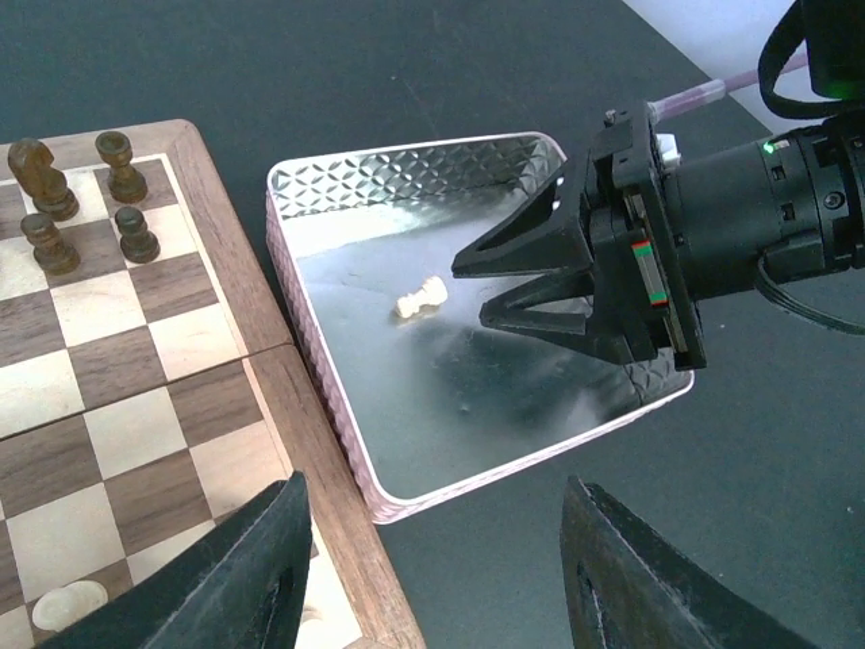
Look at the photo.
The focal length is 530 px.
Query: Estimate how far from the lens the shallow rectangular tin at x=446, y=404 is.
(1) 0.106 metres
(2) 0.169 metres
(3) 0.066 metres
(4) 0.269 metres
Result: 4
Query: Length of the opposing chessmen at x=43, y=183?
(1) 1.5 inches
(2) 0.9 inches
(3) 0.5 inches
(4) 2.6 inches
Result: 1
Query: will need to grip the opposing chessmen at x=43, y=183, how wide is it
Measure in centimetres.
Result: 1.5 centimetres
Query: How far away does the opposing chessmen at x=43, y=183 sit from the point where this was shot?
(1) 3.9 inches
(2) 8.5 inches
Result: 2
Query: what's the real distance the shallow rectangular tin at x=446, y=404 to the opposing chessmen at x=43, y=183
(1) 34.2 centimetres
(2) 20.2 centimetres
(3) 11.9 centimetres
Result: 2
